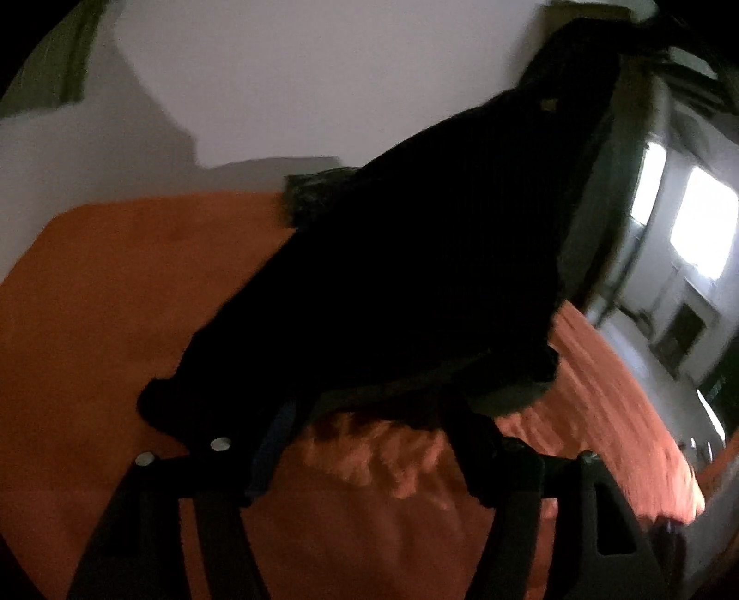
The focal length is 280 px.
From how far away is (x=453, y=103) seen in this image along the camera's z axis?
30.98 inches

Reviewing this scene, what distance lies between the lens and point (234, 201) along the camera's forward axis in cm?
62.3

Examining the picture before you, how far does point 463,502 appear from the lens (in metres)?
0.204

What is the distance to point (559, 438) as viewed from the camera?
0.274m

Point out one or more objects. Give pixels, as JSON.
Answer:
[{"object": "black garment", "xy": [416, 259]}]

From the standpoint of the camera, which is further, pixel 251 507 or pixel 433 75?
pixel 433 75

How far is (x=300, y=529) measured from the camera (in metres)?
0.169

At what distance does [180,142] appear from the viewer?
62.7 cm

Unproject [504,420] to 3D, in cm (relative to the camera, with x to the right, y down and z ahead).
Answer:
(16.0, 12.8, 29.0)

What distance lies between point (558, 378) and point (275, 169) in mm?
926

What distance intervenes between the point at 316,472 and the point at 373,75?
0.999 meters

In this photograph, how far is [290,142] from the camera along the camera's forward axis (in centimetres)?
75.8

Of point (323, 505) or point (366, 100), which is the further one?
point (366, 100)

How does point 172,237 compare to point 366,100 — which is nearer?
point 172,237

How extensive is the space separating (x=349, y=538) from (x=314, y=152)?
950 mm

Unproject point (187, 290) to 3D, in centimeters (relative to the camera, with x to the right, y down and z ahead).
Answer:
(-26.7, -3.2, 35.8)

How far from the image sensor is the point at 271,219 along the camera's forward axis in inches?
22.78

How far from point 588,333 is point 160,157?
4.125 feet
